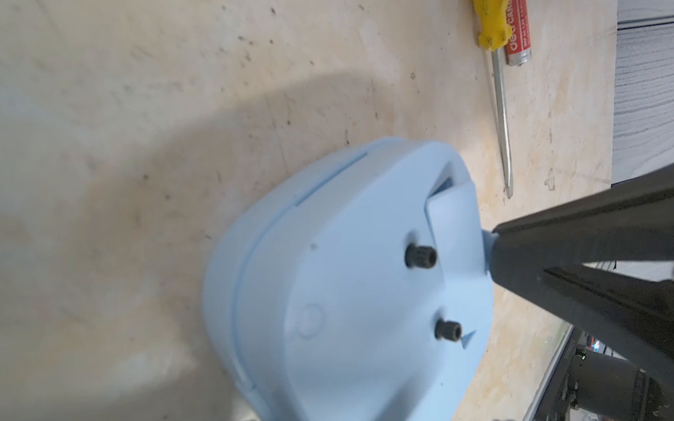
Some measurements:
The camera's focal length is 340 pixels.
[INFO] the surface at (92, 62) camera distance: 7.3 centimeters
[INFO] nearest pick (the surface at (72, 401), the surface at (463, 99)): the surface at (72, 401)
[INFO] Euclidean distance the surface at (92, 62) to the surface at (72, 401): 6.4 centimeters
